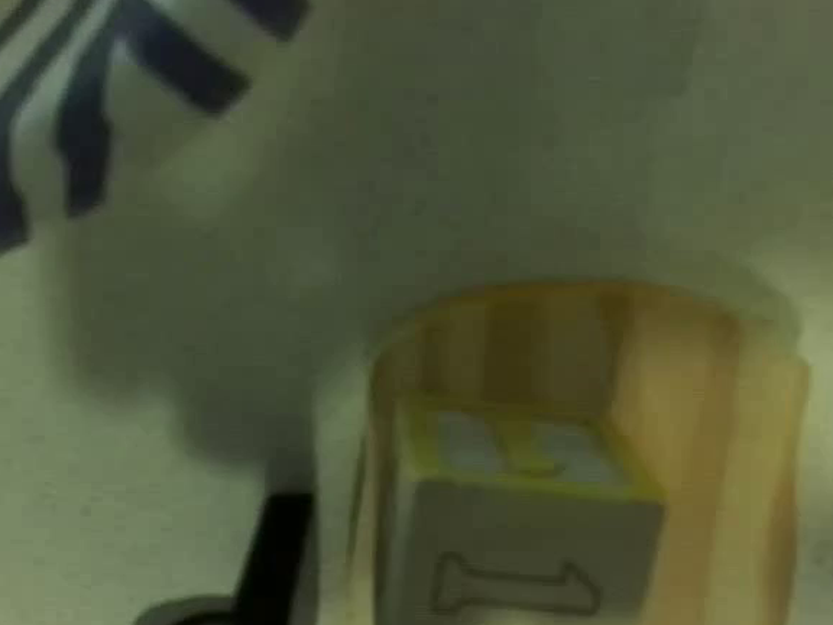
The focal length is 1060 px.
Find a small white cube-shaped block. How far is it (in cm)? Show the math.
Pixel: (524, 498)
Edge pixels: (381, 548), (648, 585)
Size in pixels = sqrt((648 - 381)^2 + (585 - 548)^2) = 270 px
True size: about 3.1 cm
Depth = focal length * true size / size in pixels = 1060 * 3.1 / 270 = 12.2 cm
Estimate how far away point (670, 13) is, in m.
0.14
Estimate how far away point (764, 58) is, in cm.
13.8
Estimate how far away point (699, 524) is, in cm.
15.2
